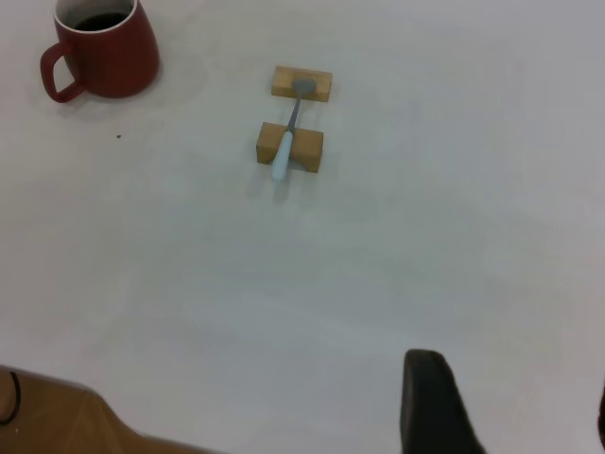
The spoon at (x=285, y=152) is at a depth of 0.533 metres.
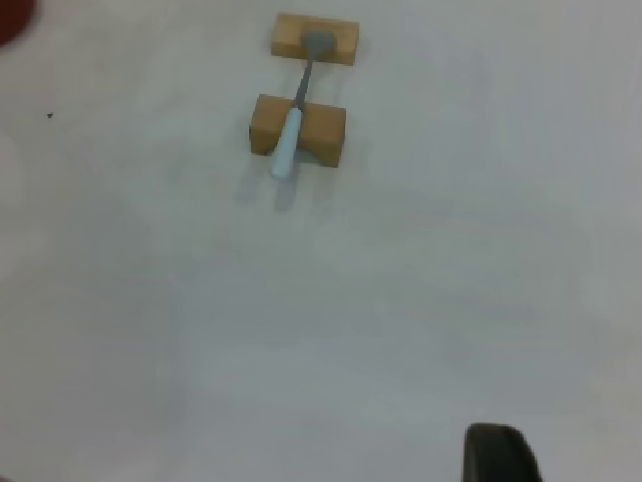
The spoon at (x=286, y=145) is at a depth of 0.530 metres.
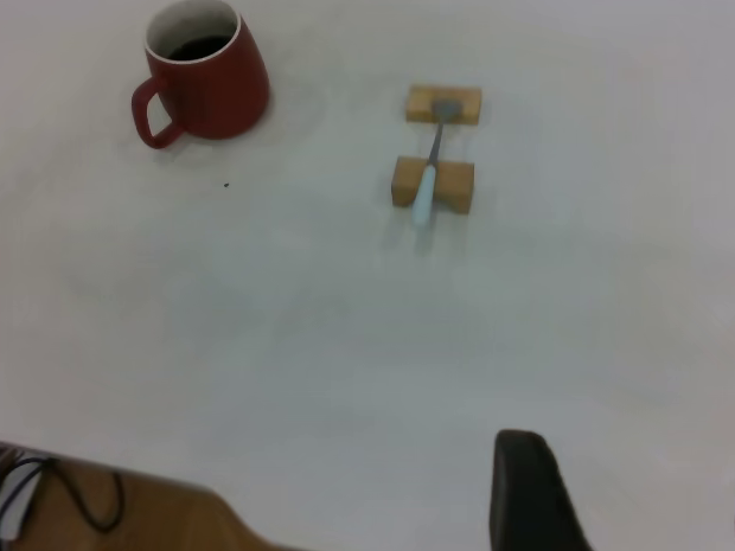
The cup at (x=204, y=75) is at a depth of 0.562 metres.
